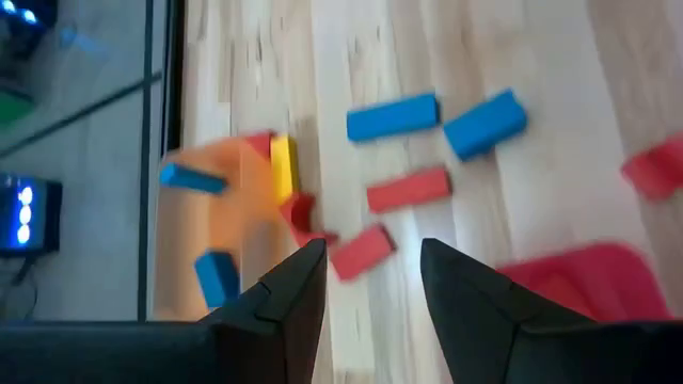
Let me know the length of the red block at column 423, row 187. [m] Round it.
0.08
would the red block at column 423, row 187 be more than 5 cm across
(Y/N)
N.
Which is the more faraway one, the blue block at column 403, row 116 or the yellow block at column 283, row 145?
yellow block
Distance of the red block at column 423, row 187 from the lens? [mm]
306
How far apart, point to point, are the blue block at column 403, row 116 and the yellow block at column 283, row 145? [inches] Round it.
5
